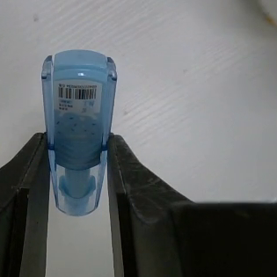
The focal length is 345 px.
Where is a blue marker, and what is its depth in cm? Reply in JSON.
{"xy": [77, 118], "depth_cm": 12.3}
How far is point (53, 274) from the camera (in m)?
0.264
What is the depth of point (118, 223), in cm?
7.9
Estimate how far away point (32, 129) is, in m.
0.235
